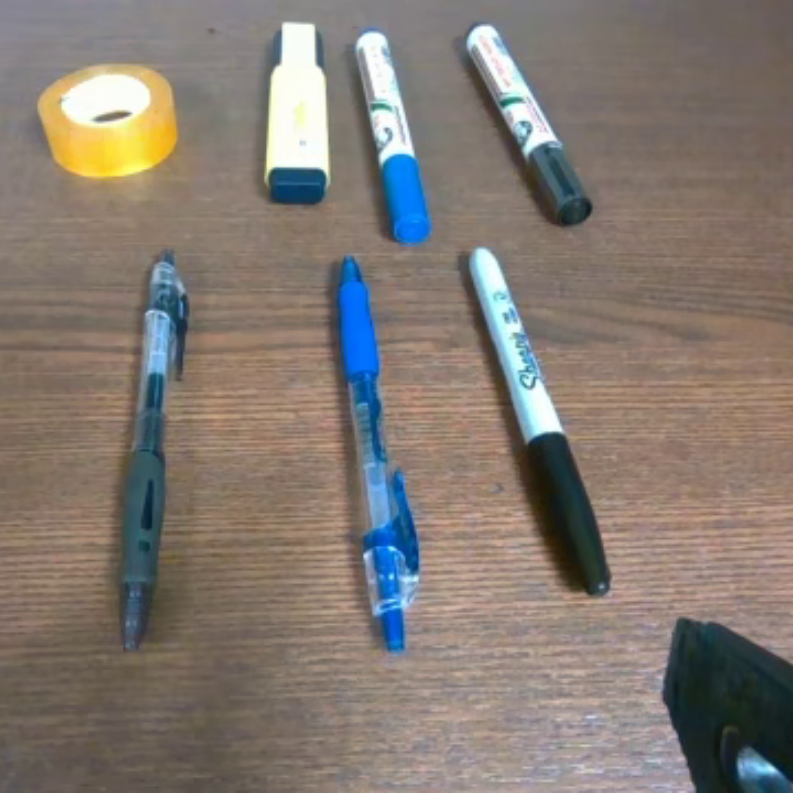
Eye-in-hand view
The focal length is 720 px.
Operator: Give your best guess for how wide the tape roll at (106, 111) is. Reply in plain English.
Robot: The real-world width of the tape roll at (106, 111) is close to 5.2 centimetres.
